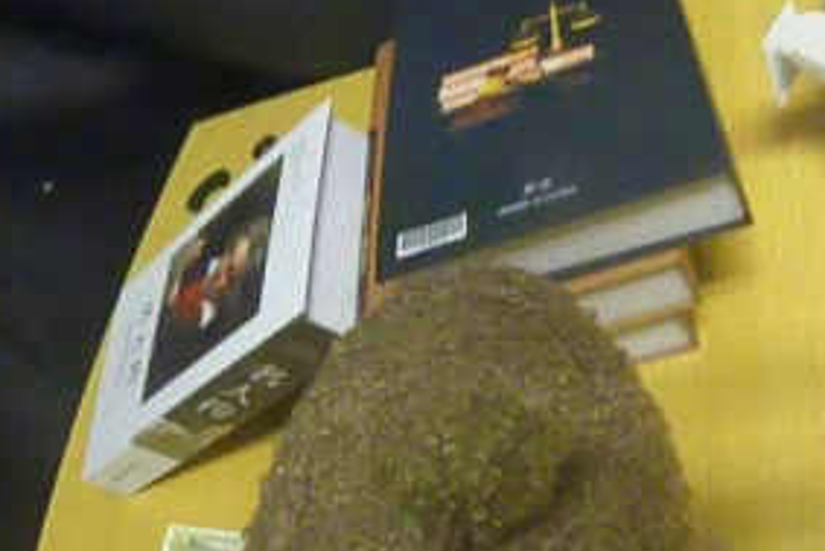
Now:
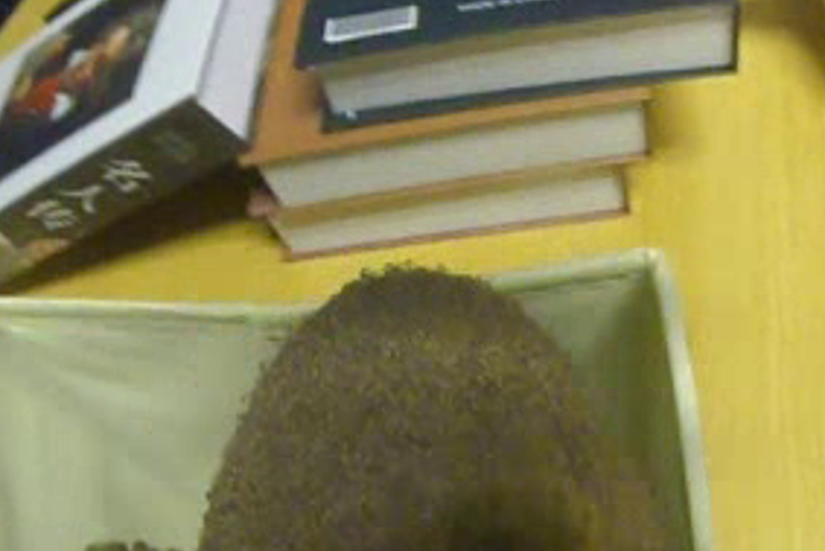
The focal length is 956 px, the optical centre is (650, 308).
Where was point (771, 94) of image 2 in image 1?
[816, 208]
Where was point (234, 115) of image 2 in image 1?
[340, 322]
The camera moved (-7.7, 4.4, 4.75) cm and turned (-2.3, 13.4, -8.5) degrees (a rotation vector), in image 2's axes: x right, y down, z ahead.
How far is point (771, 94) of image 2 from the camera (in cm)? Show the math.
In image 1: (816, 208)
Lens distortion: too large to triangulate
Depth ~ 46.1 cm
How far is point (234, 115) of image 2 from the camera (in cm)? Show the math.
In image 1: (340, 322)
Lens distortion: too large to triangulate
Depth ~ 33.8 cm
